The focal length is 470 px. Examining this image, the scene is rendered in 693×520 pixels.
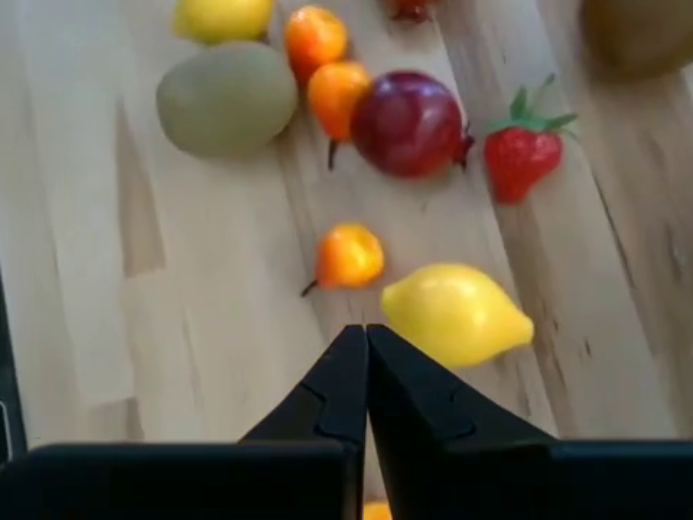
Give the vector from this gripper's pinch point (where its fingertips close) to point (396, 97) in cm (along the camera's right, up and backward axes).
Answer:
(1.4, 8.6, -8.5)

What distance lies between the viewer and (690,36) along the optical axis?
173 mm

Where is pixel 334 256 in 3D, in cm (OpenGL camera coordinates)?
(-0.6, 0.2, -21.6)

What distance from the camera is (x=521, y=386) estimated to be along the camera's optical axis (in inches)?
8.44

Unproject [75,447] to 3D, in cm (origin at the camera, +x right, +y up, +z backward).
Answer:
(-2.0, -1.4, -3.4)

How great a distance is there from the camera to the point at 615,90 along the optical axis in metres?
0.209

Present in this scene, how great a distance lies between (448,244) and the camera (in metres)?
0.227

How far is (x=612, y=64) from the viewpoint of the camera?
19.2cm

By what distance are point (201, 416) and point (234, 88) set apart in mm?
177

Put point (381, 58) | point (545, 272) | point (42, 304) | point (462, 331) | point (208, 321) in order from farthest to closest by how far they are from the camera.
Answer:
1. point (42, 304)
2. point (208, 321)
3. point (381, 58)
4. point (545, 272)
5. point (462, 331)

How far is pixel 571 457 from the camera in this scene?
3.5 centimetres

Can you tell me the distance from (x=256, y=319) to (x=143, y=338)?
76mm

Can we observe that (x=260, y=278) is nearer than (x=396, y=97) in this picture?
No

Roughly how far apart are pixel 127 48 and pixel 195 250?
0.459 feet

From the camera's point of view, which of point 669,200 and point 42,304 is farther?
point 42,304

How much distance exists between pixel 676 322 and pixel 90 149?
0.331 m

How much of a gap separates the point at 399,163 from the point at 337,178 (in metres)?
0.047

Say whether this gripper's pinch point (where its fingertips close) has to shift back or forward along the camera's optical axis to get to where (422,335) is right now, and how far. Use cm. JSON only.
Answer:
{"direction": "forward", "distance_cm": 8.6}

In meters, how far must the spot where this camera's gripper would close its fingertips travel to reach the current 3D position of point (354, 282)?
0.113

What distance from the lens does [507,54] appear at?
0.732 ft

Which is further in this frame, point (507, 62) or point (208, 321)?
point (208, 321)

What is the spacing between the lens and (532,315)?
215 millimetres

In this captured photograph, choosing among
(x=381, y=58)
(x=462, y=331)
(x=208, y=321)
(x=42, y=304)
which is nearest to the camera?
(x=462, y=331)

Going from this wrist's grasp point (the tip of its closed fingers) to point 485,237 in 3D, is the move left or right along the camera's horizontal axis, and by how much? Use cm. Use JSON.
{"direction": "right", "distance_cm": 5.9}

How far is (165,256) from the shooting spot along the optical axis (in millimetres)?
273

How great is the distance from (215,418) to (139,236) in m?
0.118

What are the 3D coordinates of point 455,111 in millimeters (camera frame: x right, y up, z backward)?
(46, 63, -200)
